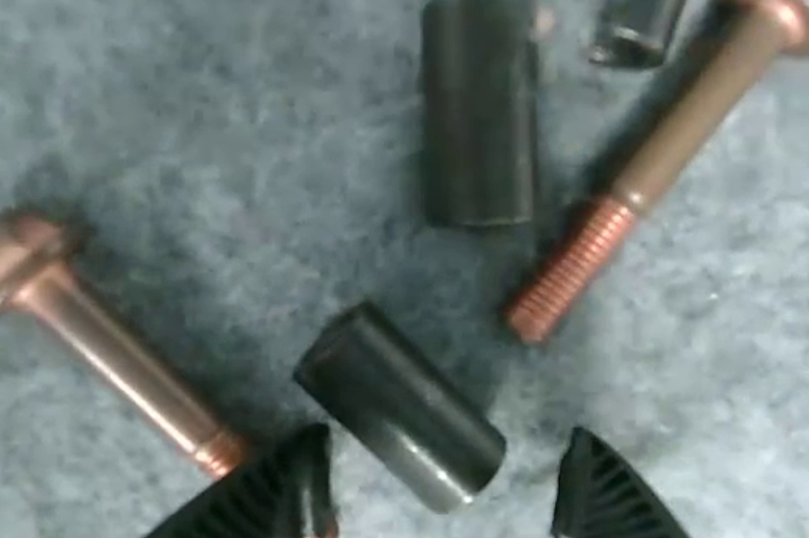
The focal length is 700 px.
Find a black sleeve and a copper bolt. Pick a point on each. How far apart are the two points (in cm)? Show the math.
Black sleeve: at (400, 403), depth ≈ 10.7 cm
Copper bolt: at (97, 338), depth ≈ 10.6 cm
Difference across the image ≈ 4.7 cm
Depth difference = 10.7 - 10.6 = 0.1 cm
Distance = sqrt(difference across the image^2 + depth difference^2) = sqrt(4.7^2 + 0.1^2) = 4.7 cm
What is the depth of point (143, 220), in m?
0.114
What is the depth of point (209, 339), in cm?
11.7
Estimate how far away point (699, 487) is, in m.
0.129
